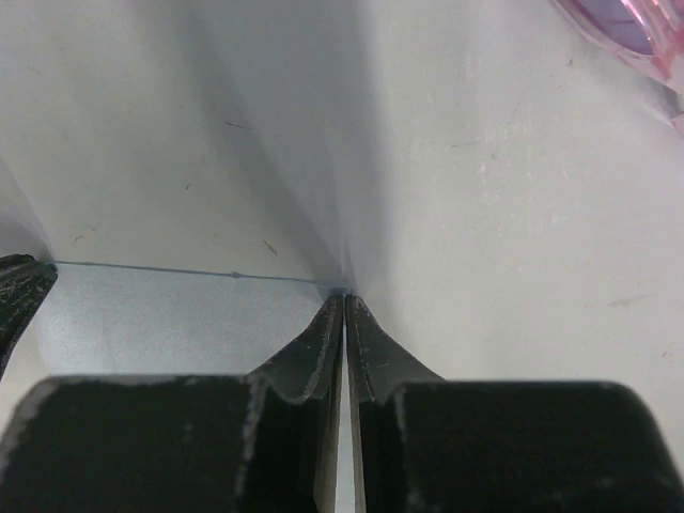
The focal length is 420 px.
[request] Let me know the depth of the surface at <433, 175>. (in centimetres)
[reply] 13.1cm
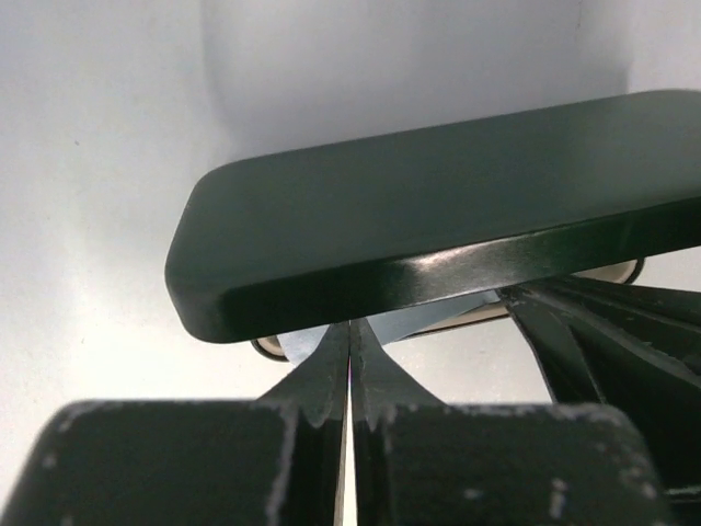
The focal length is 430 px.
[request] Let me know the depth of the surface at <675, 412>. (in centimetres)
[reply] 10.4cm
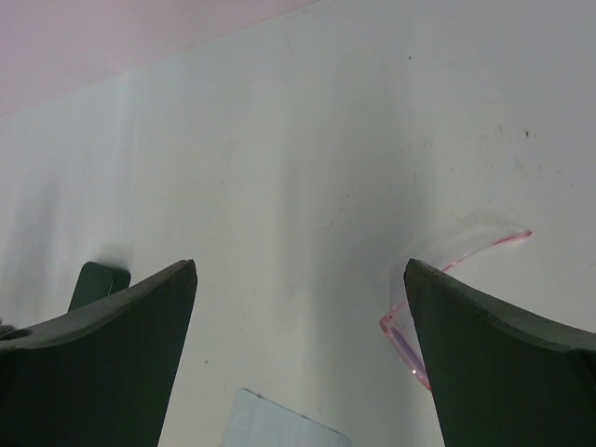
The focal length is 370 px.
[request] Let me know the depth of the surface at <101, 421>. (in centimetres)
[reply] 8.2cm
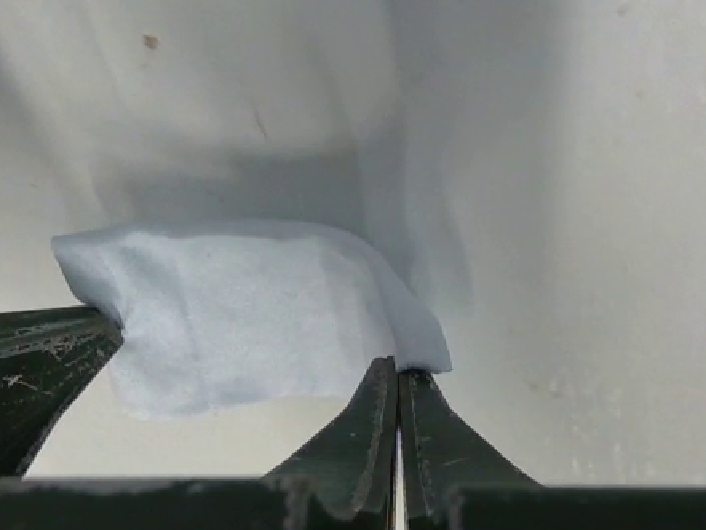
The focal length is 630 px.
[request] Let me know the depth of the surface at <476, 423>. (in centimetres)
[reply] 19.8cm
